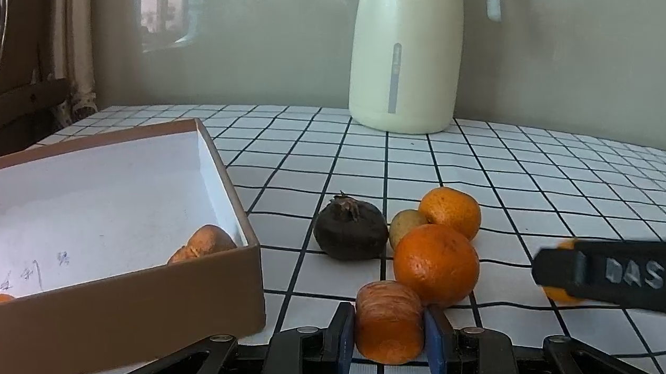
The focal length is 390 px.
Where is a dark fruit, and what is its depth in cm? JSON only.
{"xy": [350, 229], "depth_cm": 21.4}
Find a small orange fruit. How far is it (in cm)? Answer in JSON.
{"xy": [449, 208], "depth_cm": 23.0}
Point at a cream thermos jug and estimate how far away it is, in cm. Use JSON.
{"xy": [409, 20], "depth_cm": 39.1}
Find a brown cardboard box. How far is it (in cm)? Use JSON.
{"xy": [75, 226], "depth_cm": 21.2}
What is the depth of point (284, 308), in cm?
18.2
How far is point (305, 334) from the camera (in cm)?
10.0
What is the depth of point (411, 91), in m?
0.424
